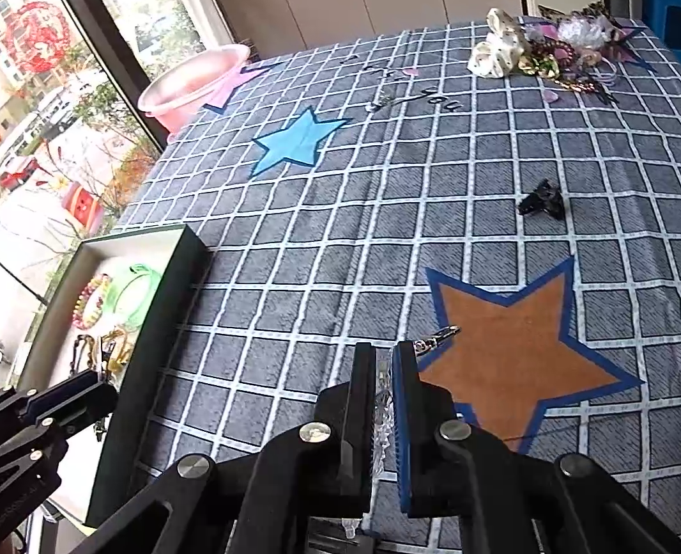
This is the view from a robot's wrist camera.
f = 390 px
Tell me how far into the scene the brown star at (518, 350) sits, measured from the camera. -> around 22.1 cm
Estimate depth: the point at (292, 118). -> around 47.8 cm
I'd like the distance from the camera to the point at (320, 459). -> around 7.2 cm
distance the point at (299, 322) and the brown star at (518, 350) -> around 15.5 cm
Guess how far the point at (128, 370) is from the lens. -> around 27.9 cm
